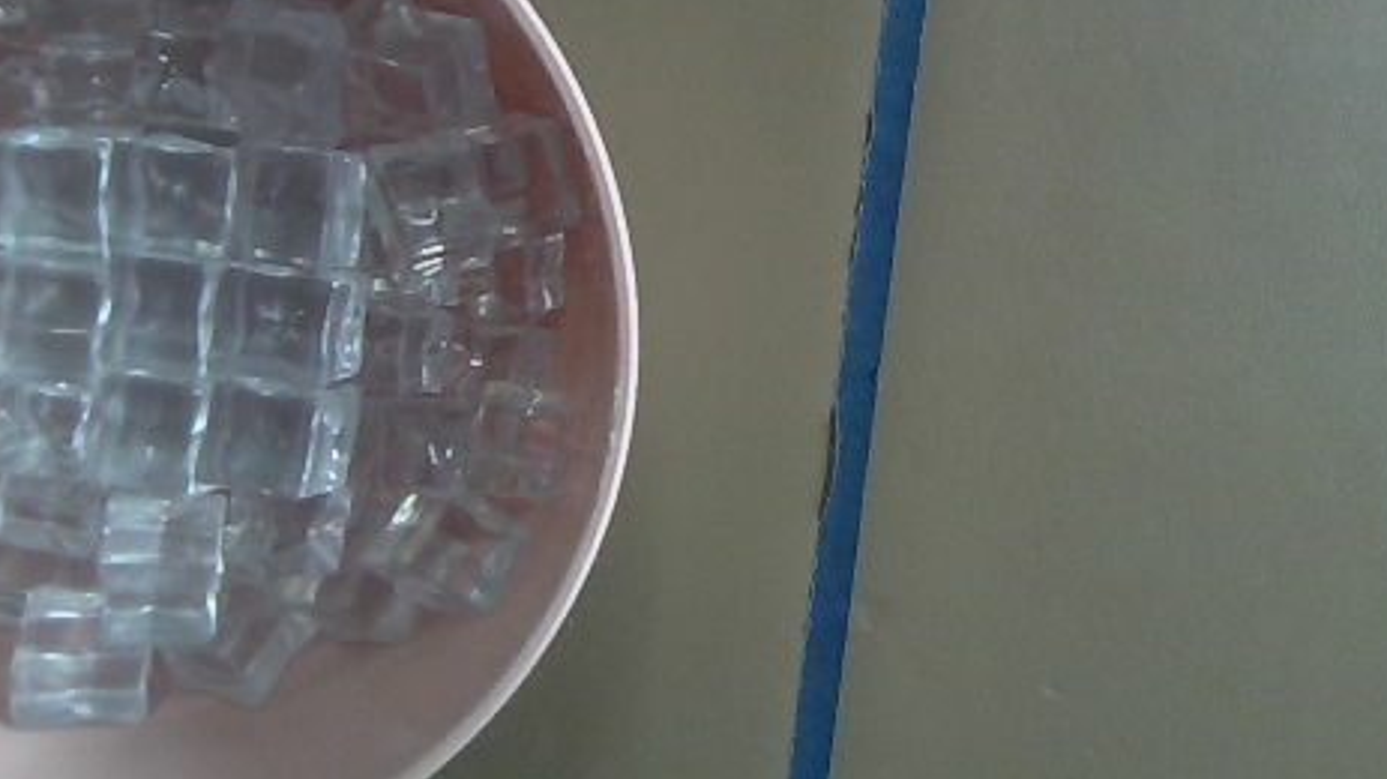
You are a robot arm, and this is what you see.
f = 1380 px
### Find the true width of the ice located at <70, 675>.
2.6 cm

